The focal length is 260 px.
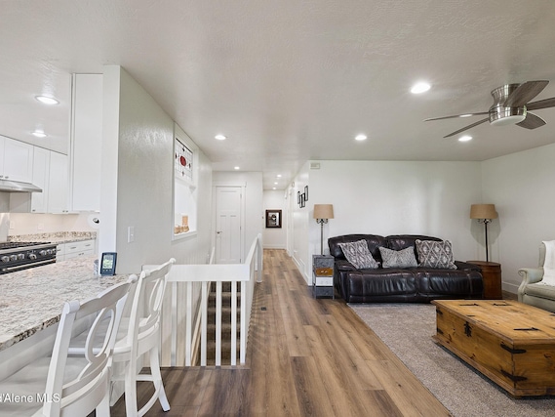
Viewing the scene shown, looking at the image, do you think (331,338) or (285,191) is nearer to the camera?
(331,338)

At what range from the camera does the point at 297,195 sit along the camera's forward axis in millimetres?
6777

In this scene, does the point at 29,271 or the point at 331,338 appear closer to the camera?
the point at 29,271

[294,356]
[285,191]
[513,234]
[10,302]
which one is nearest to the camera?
[10,302]

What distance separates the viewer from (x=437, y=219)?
5401 mm

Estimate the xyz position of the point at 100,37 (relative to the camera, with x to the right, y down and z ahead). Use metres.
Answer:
(-1.10, -1.07, 1.61)

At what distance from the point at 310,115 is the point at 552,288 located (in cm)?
346

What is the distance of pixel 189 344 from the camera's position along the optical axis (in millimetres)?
2266

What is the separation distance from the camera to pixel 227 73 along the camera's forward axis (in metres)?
2.05

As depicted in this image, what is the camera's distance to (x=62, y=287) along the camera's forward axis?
4.82 ft

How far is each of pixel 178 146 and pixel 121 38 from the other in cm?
218

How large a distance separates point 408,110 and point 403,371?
8.29 ft

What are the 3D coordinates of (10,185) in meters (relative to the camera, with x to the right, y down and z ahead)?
(-3.52, -0.31, 3.37)

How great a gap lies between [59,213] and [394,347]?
527 centimetres

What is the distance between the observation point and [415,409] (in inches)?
72.3

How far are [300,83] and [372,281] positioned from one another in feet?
10.1

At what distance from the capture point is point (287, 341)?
9.34 ft

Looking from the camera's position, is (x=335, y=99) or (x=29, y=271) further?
(x=335, y=99)

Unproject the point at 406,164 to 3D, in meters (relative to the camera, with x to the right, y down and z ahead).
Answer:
(2.62, -0.90, 5.43)

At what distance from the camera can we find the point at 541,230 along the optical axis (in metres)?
4.38

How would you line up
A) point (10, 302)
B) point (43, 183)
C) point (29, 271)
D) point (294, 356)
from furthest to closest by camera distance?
point (43, 183) > point (294, 356) > point (29, 271) > point (10, 302)

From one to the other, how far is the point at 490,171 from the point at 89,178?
6.60 m

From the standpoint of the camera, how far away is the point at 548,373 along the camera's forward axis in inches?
78.0
